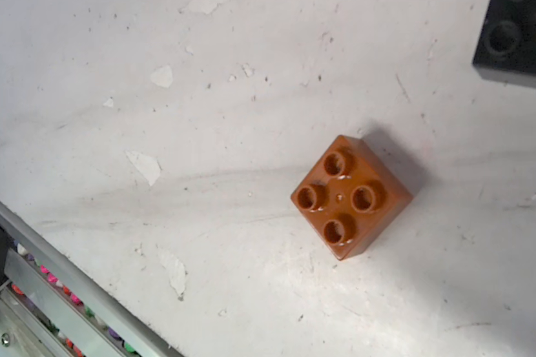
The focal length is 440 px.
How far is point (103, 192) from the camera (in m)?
0.260
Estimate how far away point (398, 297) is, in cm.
17.1
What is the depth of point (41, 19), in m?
0.285
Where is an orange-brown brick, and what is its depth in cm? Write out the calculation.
Pixel: (347, 197)
Edges: (314, 229), (381, 162)
Size in pixels = sqrt((381 - 314)**2 + (229 - 162)**2) = 95 px
True size ~ 3.4 cm
Distance = focal length * true size / size in pixels = 440 * 3.4 / 95 = 15.7 cm
